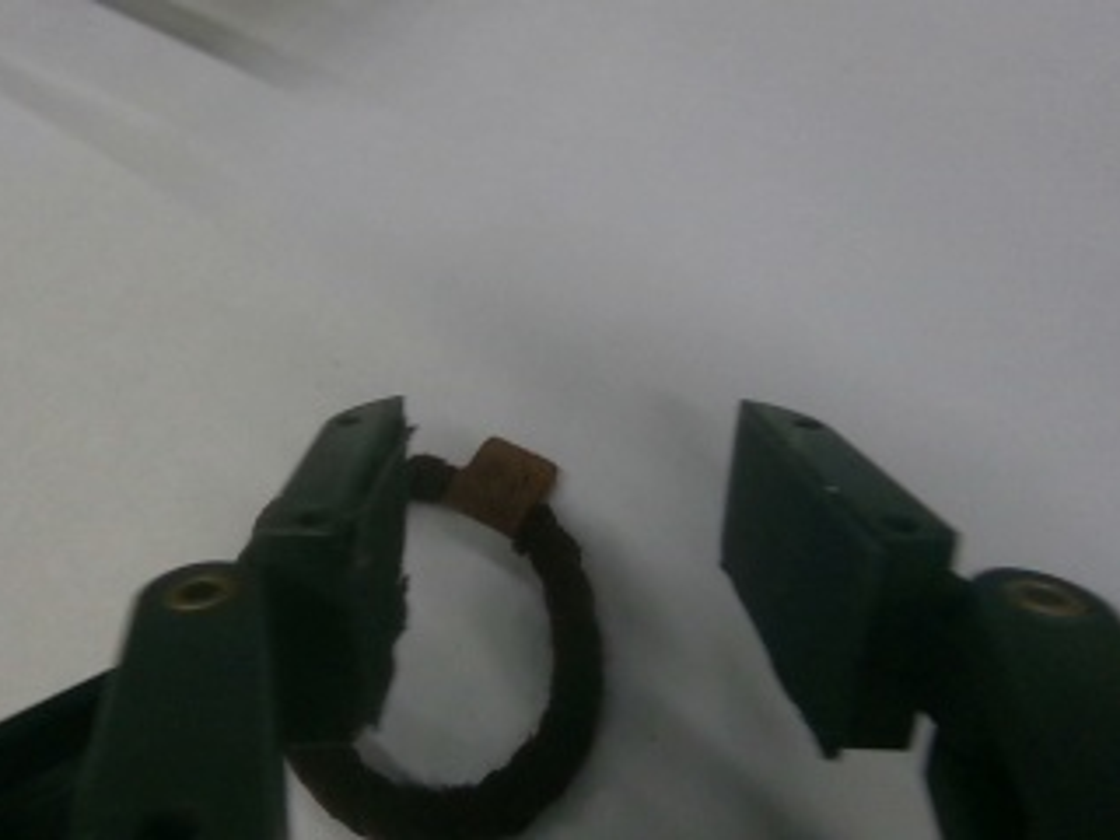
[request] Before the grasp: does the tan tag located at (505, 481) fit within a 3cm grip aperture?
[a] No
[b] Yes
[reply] b
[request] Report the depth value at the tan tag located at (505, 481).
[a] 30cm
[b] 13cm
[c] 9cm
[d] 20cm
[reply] b
